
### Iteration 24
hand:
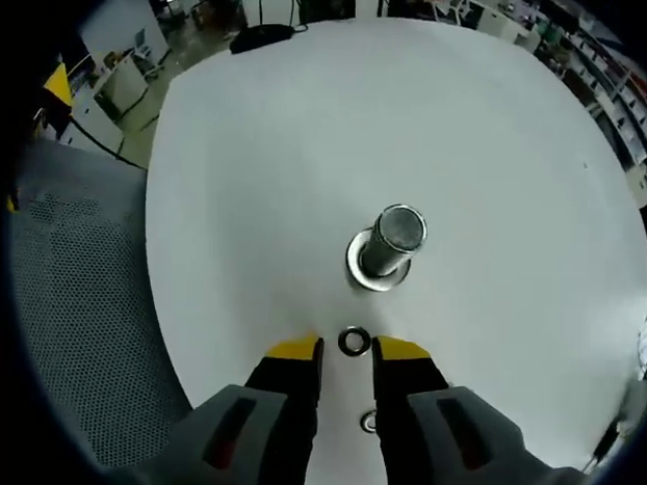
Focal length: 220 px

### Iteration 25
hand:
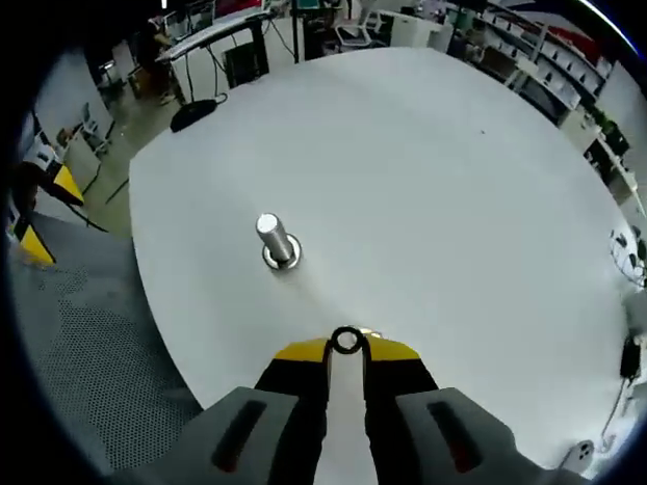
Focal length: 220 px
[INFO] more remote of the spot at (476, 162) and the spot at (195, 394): spot at (476, 162)
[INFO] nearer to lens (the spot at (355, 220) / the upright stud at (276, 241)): upright stud at (276, 241)
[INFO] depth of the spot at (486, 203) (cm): 23.1
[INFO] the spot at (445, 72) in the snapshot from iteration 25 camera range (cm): 45.0
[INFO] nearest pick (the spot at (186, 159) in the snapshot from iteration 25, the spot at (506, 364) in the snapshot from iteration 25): spot at (506, 364) in the snapshot from iteration 25
